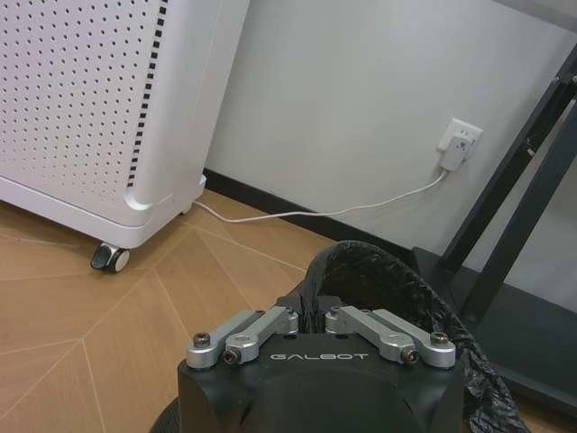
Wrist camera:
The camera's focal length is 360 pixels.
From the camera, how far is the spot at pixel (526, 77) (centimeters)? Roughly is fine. 84 cm
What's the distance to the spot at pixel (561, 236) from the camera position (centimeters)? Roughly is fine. 97 cm
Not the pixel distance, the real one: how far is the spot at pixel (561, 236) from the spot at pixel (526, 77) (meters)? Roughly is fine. 0.45 m
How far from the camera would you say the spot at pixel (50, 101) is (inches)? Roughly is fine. 20 in
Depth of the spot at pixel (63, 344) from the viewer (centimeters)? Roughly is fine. 47 cm
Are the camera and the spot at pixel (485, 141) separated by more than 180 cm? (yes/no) no
